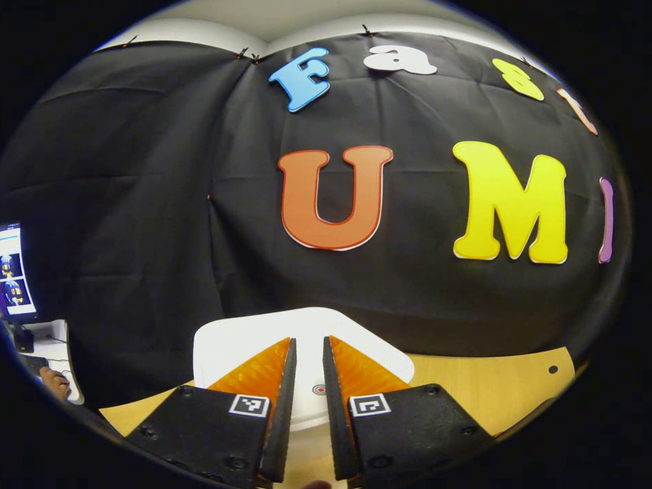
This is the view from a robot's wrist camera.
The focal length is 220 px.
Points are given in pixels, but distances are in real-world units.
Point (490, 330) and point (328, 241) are 50.0 cm apart.
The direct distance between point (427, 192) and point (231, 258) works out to 59.7 cm.
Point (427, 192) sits 42.6 cm from the camera.
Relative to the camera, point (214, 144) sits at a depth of 60.8 cm.
